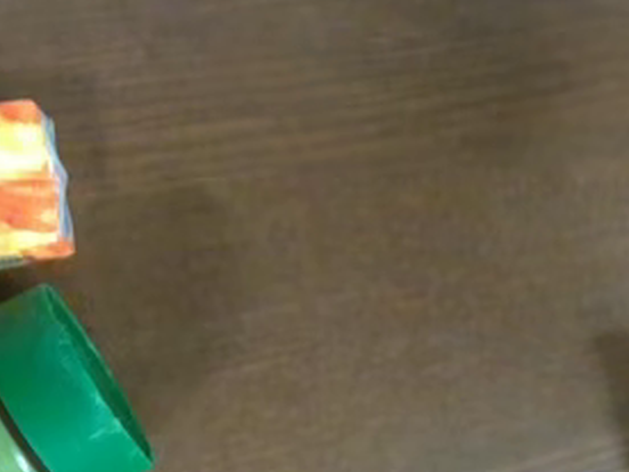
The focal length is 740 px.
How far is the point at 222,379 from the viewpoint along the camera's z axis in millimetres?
267

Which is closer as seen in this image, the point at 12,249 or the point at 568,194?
the point at 12,249

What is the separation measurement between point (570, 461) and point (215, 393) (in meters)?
0.138

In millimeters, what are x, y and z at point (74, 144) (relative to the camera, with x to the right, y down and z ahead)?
(-89, -33, 283)

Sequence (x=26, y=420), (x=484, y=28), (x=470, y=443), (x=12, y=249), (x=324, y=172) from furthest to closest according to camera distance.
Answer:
1. (x=484, y=28)
2. (x=324, y=172)
3. (x=470, y=443)
4. (x=12, y=249)
5. (x=26, y=420)

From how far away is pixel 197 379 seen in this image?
26.6cm

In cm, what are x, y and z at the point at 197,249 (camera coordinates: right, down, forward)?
(-4.3, 0.6, 27.8)

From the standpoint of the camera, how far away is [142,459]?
21.2 centimetres

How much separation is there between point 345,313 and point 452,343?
0.141 ft

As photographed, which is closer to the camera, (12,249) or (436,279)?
(12,249)

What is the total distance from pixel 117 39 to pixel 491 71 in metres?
0.150

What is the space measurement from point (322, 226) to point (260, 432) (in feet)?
0.264

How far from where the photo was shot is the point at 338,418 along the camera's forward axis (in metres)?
0.268

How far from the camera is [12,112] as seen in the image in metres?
0.253

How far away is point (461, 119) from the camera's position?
0.999 feet

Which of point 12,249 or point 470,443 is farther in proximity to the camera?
point 470,443

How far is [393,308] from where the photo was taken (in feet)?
0.922

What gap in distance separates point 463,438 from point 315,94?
14.6 cm

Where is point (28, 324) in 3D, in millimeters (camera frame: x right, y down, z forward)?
(-77, 24, 204)

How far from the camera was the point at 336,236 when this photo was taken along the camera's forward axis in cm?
28.6

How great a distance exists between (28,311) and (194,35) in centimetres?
13.9

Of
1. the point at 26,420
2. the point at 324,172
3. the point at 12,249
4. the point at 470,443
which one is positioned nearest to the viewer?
the point at 26,420

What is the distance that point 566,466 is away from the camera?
274 mm
